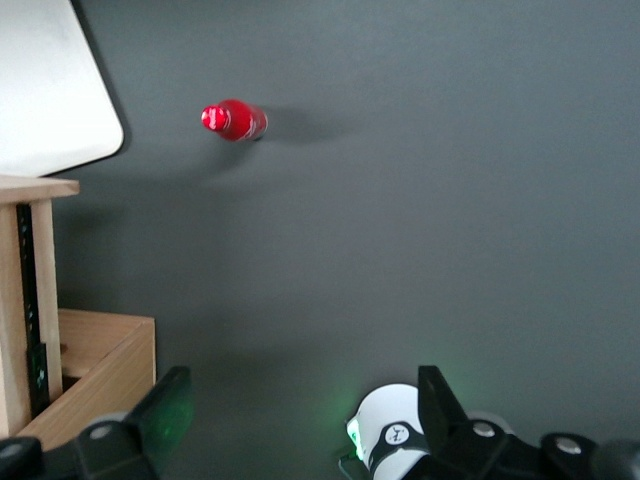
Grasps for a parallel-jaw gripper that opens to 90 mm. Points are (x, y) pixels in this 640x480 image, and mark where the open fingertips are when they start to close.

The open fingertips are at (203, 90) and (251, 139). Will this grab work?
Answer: Yes

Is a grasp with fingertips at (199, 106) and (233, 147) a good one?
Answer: Yes

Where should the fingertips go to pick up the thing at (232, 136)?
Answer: [[216, 148], [237, 92]]

